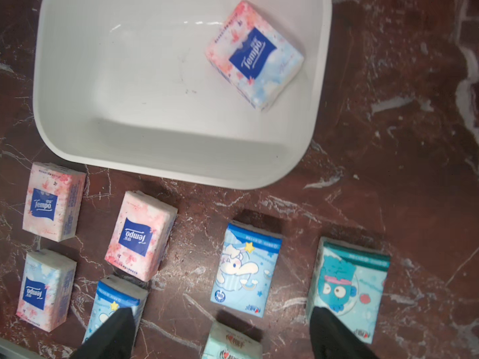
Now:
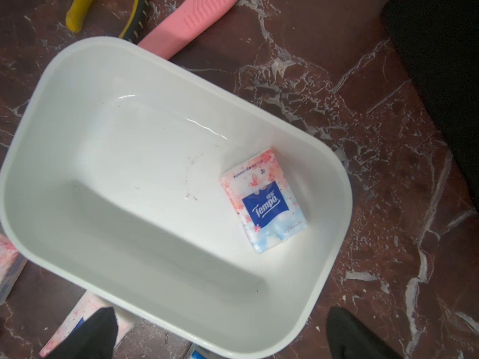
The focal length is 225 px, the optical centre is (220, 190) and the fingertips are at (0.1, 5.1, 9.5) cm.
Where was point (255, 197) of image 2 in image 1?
[241, 51]
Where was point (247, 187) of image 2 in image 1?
[230, 45]
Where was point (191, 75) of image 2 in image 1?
out of view
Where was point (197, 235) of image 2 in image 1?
[205, 124]
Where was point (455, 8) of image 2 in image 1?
out of view
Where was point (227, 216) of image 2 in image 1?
[227, 95]
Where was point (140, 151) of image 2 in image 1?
[137, 71]
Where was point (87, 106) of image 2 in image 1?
[87, 48]
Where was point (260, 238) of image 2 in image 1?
[257, 90]
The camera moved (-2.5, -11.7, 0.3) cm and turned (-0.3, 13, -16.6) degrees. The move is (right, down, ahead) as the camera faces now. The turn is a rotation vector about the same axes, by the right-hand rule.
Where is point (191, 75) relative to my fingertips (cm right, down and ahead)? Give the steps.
Match in image 1: out of view, so can't triangulate
Estimated depth ~ 16.1 cm
Right of the camera ~ -2.1 cm
Down from the camera ~ -7.7 cm
From the fingertips = (right, down, depth) - fingertips = (-2.1, -7.7, 16.1) - (0.1, 5.1, 9.5) = (-2.2, -12.8, 6.6) cm
Between the fingers? no
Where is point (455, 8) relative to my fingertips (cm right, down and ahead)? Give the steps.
Match in image 1: out of view, so can't triangulate
Estimated depth ~ 16.5 cm
Right of the camera ~ 17.3 cm
Down from the camera ~ -12.5 cm
From the fingertips = (right, down, depth) - fingertips = (17.3, -12.5, 16.5) - (0.1, 5.1, 9.5) = (17.2, -17.6, 7.0) cm
Between the fingers? no
